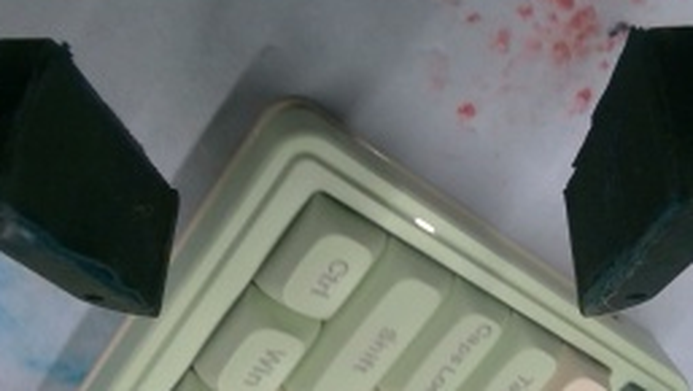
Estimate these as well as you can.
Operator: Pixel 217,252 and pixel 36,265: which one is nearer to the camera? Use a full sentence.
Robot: Comparing pixel 217,252 and pixel 36,265, the smaller distance from the camera belongs to pixel 36,265.
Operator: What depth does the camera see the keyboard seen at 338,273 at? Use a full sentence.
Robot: The keyboard seen at 338,273 has a depth from the camera of 11.4 cm.
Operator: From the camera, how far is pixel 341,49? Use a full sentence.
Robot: From the lens, pixel 341,49 is about 12.8 cm away.
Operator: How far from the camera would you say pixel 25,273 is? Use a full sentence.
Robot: In camera coordinates, pixel 25,273 has a depth of 13.0 cm.
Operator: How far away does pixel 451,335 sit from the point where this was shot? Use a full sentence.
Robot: The distance from the camera to pixel 451,335 is 12.5 cm.
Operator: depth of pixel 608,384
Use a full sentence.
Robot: Judging by eye, pixel 608,384 is 14.0 cm from the camera.
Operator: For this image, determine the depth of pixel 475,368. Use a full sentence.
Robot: The estimated depth of pixel 475,368 from the camera is 13.4 cm.
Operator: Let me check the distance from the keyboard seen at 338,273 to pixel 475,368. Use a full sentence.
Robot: The vector from the keyboard seen at 338,273 to pixel 475,368 has a length of 4.6 cm.
